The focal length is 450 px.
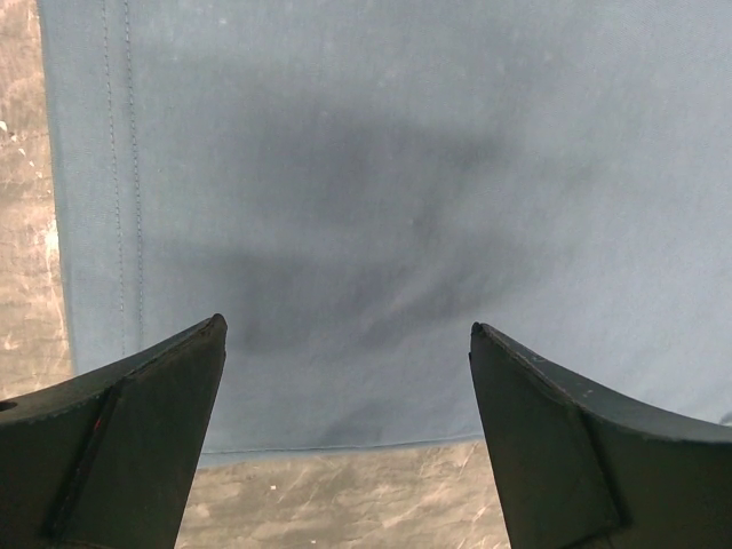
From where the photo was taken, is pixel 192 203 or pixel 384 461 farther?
pixel 384 461

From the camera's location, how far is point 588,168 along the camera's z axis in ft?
0.630

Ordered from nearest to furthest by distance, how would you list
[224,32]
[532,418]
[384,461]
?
1. [532,418]
2. [224,32]
3. [384,461]

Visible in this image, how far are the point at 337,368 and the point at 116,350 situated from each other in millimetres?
90

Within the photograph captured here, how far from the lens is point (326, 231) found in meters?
0.177

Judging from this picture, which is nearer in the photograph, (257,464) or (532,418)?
(532,418)

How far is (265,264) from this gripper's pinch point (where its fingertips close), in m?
0.048

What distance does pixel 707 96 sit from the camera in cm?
19.2

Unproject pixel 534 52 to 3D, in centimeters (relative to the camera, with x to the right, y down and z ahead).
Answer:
(6.6, -8.7, 17.1)

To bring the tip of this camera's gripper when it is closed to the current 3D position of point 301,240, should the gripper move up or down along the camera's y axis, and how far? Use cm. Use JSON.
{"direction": "up", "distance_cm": 3.2}

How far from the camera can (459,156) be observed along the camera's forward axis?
178 mm

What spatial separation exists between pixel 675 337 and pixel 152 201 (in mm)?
260

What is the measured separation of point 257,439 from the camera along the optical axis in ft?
0.667

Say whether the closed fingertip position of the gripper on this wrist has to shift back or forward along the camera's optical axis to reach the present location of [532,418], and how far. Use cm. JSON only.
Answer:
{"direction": "back", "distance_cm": 5.5}

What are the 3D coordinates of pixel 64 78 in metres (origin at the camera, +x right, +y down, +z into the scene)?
(-0.097, -0.064, 0.143)

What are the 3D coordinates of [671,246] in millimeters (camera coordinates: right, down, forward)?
(149, -15, 215)

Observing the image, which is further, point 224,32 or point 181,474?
point 224,32

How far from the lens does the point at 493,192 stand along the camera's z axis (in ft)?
0.612

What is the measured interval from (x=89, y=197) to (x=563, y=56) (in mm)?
185

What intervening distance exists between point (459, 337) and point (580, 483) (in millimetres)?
134

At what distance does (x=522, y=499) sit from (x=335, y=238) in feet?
0.370

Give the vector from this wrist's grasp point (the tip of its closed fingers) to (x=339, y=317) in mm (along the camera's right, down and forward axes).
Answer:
(-5, -1, 42)

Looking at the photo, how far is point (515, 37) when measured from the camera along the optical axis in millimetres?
167

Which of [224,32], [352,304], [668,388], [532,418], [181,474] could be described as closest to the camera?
[532,418]

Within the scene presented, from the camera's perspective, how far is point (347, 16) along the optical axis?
0.153m

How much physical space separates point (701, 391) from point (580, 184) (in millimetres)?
158

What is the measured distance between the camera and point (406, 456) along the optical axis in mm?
225
